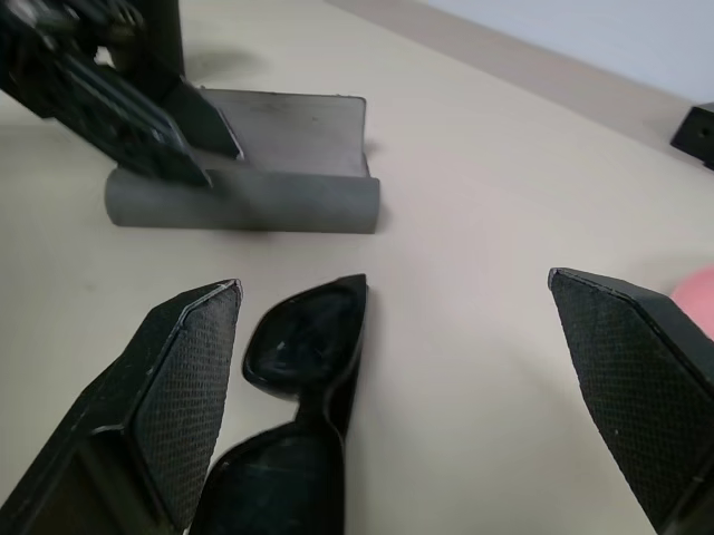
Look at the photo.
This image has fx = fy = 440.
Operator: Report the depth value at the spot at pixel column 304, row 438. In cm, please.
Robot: 14.4
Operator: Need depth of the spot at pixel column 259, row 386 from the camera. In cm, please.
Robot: 17.2
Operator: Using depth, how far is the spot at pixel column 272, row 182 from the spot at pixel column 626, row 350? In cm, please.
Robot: 19.4
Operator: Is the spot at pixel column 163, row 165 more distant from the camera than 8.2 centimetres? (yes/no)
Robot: Yes.
